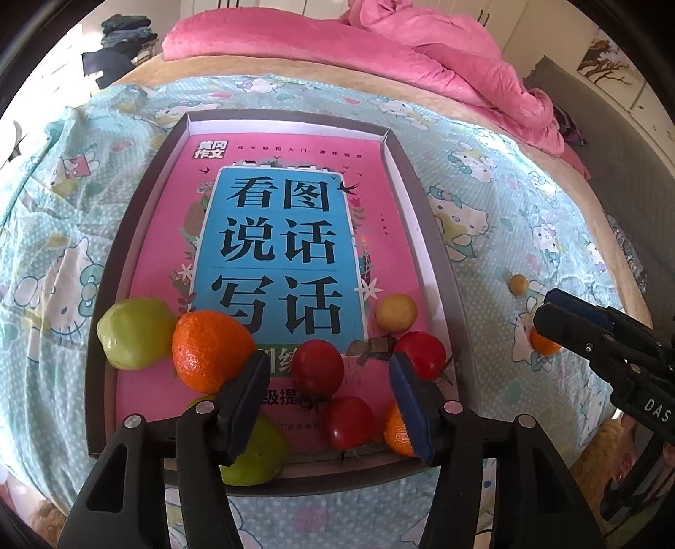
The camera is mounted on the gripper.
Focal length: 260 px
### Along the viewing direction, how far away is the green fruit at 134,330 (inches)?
3.9 inches

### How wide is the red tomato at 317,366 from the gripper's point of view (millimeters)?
28 millimeters

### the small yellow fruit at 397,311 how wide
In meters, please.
0.028 meters

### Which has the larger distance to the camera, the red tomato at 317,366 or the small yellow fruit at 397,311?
the small yellow fruit

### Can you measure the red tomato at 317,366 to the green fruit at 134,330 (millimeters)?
94 millimeters

